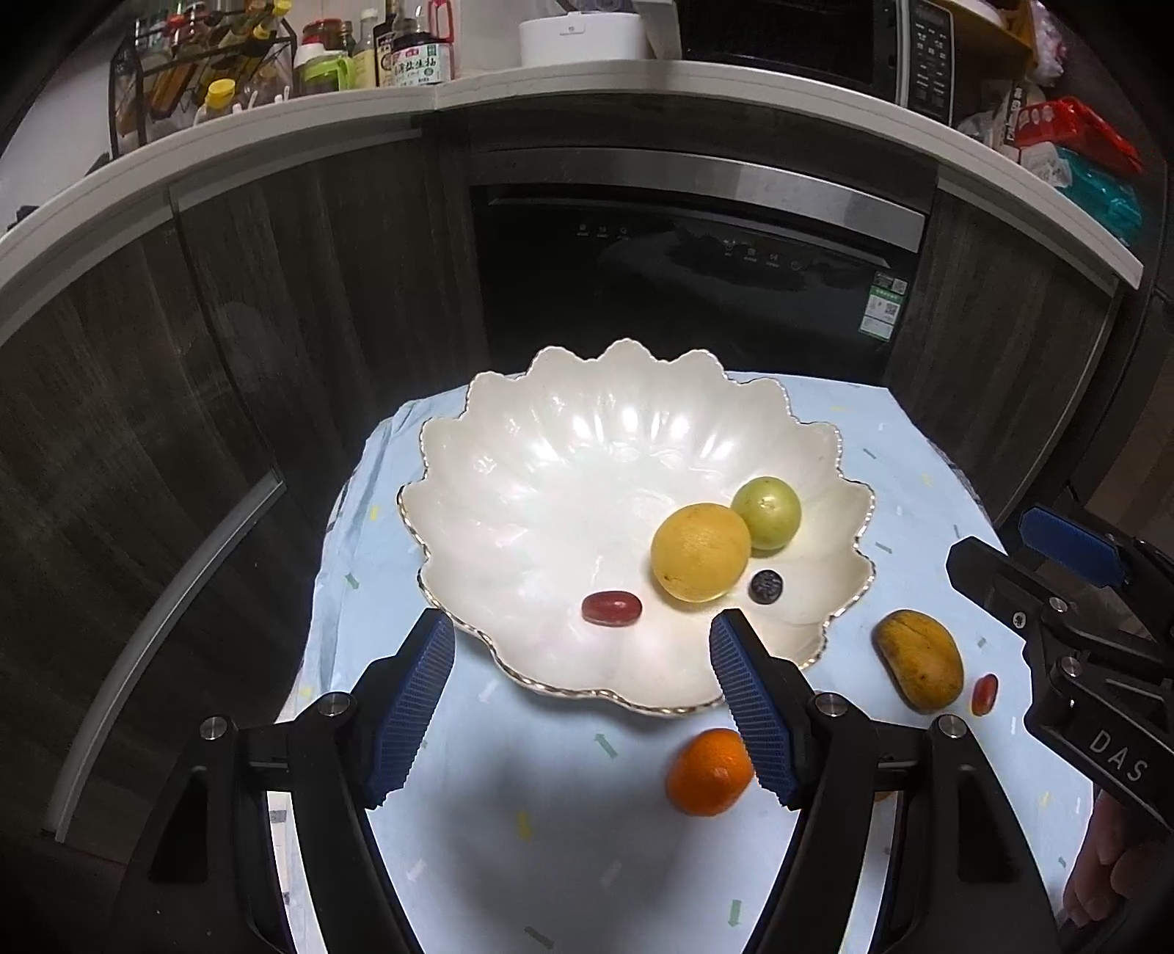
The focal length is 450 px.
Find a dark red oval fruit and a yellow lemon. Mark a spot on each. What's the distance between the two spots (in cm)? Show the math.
Dark red oval fruit: at (613, 607), depth ≈ 24.3 cm
Yellow lemon: at (703, 541), depth ≈ 23.0 cm
Offset across the image ≈ 5.9 cm
Depth offset = 24.3 − 23.0 = 1.3 cm
Straight-line distance = √(offset across the image² + depth offset²) = √(5.9² + 1.3²) = 6.0 cm
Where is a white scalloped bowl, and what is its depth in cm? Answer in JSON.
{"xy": [544, 494], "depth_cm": 31.9}
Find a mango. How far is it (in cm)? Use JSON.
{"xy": [919, 650], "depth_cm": 20.2}
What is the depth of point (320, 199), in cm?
34.8
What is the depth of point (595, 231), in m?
0.502
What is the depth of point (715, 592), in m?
0.235
